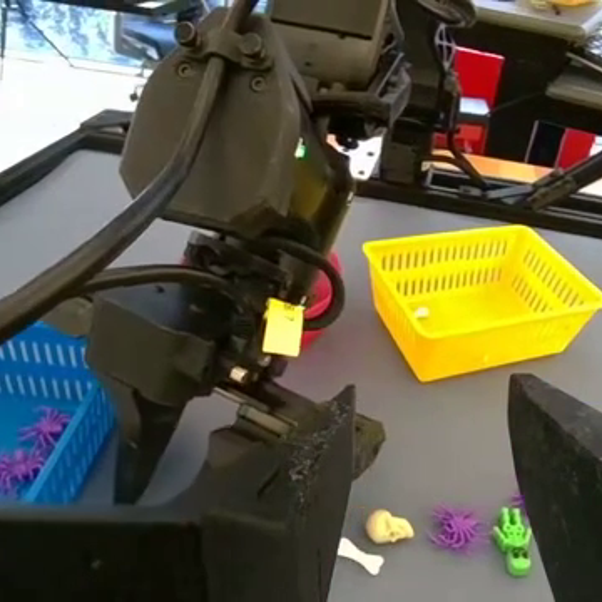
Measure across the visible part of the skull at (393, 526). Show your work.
Real span ≈ 2.5 cm
Edges: (365, 526), (412, 526)
Span in the image = 412 - 365 = 47 px
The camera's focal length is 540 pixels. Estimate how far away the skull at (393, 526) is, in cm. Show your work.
Depth = focal length × real span / span in the image = 540 × 2.5 / 47 = 28.7 cm
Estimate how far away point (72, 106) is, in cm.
276.7
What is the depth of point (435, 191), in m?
0.582
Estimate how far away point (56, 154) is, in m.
0.568
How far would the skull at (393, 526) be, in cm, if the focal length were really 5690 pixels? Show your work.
Depth = focal length × real span / span in the image = 5690 × 2.5 / 47 = 302.7 cm
